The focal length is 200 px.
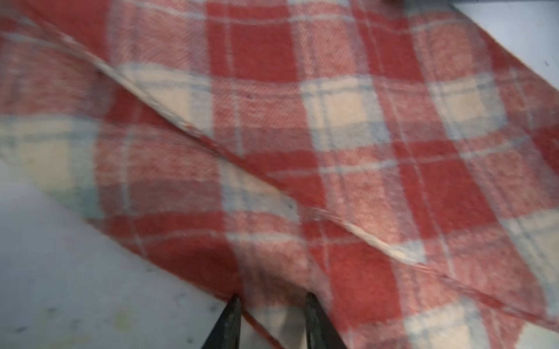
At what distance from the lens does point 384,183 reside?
10.0 cm

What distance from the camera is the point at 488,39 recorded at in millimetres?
125

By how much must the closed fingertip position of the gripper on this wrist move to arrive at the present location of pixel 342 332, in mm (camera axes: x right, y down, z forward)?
(36, 14, 2)

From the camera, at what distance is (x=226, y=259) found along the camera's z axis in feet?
0.305

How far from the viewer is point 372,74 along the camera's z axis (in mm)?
111

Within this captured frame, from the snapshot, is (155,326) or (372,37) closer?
(155,326)

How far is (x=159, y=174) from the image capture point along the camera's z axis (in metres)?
0.091

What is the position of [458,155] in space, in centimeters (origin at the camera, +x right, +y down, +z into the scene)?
(10.5, -1.8, 11.0)

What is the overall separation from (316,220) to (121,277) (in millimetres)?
96

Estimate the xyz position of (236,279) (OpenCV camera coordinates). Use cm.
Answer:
(-1.7, 4.0, 9.4)

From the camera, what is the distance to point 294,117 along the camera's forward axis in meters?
0.100

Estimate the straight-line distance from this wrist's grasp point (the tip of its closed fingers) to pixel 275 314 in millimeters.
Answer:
7

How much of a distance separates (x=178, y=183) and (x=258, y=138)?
43mm

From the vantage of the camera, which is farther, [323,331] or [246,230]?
[246,230]

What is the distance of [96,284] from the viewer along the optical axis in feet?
0.293

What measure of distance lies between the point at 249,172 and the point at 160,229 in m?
0.048

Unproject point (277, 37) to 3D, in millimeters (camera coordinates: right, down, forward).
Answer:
(3, -79, 108)

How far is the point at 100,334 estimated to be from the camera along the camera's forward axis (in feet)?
0.282

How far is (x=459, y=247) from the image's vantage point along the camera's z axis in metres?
0.098

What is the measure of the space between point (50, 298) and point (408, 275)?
0.166m

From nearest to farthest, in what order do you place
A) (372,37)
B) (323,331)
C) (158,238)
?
(323,331) < (158,238) < (372,37)

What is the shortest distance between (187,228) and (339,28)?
13.5 cm

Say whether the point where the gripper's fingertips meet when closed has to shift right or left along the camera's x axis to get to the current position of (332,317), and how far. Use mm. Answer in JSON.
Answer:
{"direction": "right", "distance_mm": 31}

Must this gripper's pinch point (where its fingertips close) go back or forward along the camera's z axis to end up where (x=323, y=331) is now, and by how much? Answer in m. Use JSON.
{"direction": "back", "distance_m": 0.025}

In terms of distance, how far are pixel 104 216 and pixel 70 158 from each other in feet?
0.095

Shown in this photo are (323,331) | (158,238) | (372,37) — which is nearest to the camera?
(323,331)
